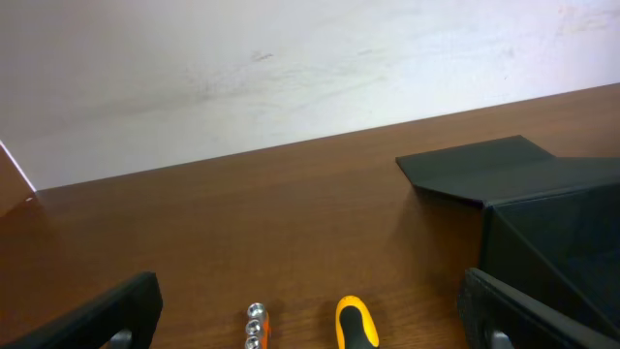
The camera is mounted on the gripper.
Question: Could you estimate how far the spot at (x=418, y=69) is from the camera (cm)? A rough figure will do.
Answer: around 58 cm

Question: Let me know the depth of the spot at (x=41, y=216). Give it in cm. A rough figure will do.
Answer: around 53 cm

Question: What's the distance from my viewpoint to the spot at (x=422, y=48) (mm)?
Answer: around 567 mm

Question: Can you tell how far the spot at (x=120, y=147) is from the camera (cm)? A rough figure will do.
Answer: around 60 cm

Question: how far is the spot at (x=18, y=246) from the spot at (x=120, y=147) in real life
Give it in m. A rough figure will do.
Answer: around 0.22 m

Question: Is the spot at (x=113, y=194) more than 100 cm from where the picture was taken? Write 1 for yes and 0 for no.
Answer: 0

